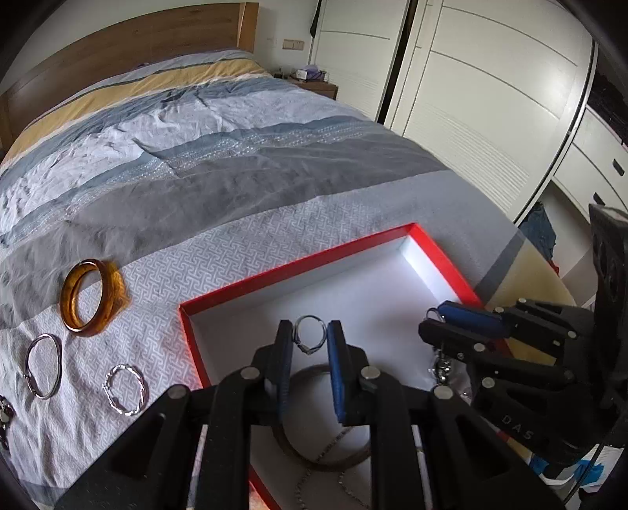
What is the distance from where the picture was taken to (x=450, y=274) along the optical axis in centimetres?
18.6

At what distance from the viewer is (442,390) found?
0.215 feet

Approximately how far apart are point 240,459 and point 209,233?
195 millimetres

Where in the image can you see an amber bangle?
(94, 302)

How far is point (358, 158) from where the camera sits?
35.0 centimetres

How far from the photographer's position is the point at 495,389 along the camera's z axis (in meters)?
0.074

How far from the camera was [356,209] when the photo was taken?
0.255 meters

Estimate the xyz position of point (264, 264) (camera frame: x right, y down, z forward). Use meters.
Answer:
(-0.037, 0.000, 0.195)

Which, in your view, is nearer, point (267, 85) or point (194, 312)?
point (194, 312)

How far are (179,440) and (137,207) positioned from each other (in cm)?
26.6

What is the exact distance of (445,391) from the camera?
6.4cm

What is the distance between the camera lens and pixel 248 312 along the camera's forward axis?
0.165m

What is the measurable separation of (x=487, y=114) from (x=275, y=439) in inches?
47.28

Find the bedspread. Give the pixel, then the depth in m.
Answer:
[275, 165], 0.295 m

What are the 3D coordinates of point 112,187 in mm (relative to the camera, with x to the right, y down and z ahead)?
(-283, -109, 244)

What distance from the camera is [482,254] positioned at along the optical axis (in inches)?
9.96

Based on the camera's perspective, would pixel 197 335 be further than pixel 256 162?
No

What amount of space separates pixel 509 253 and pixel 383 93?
123.2 cm

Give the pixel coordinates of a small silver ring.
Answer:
(310,340)

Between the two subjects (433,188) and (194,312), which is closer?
(194,312)
